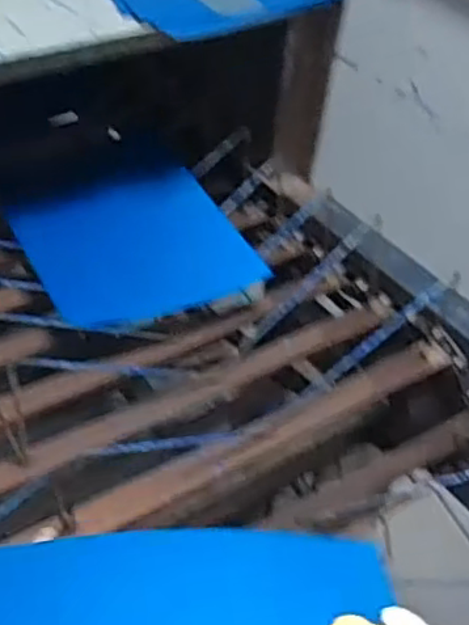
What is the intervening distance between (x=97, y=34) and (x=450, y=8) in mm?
1175

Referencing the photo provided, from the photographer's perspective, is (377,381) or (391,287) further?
(391,287)

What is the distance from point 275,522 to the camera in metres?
0.719

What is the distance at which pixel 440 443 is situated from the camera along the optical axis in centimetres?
79.5

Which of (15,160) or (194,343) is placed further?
(15,160)

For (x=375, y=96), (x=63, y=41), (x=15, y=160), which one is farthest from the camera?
(x=375, y=96)

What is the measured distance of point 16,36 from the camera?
69.3 centimetres

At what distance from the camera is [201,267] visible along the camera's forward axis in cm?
80.5

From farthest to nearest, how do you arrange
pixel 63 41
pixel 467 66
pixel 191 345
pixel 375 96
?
pixel 375 96
pixel 467 66
pixel 191 345
pixel 63 41

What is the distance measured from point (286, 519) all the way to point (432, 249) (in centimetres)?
138.3

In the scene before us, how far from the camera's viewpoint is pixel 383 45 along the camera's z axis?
1.863 m

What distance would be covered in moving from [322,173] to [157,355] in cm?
148.2

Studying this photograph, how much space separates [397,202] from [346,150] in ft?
0.654

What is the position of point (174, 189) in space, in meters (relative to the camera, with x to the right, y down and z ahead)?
(-0.069, -0.140, 0.888)

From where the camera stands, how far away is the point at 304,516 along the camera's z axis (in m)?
0.713

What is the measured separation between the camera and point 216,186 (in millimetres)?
983

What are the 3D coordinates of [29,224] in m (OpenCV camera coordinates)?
(-0.219, -0.093, 0.820)

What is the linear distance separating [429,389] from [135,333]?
12.49 inches

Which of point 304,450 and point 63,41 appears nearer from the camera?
point 63,41

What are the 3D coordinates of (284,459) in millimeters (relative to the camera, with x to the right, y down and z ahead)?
(50, 147, 776)

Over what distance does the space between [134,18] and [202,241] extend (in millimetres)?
229

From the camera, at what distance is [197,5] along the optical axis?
77.0cm

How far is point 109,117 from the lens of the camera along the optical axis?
40.30 inches
